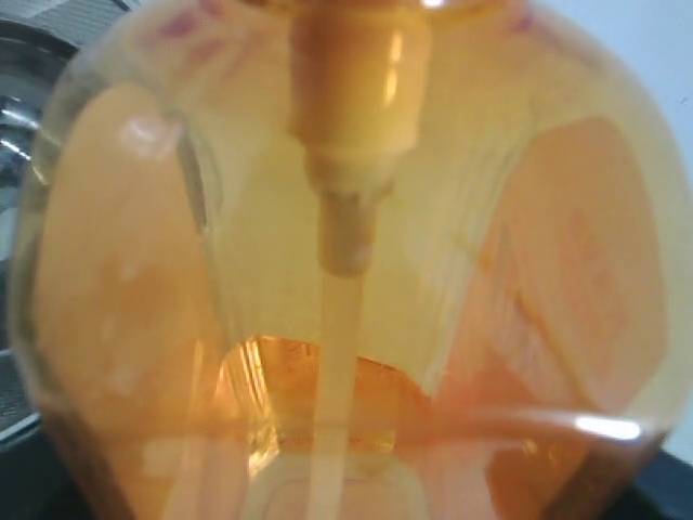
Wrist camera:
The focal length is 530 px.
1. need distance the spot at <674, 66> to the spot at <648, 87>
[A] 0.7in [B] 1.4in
A
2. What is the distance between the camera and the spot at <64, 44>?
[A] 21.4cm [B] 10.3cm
A
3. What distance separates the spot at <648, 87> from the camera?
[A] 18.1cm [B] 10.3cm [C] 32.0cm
C
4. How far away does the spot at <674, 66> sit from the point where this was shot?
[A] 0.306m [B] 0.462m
A
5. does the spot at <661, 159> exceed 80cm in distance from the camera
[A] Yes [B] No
B
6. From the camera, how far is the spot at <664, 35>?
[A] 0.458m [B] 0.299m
B
